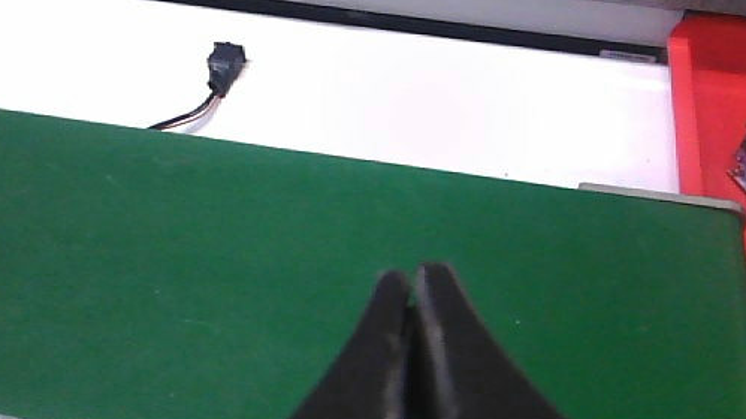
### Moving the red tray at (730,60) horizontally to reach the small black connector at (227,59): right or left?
left

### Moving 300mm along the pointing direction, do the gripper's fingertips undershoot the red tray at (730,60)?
yep

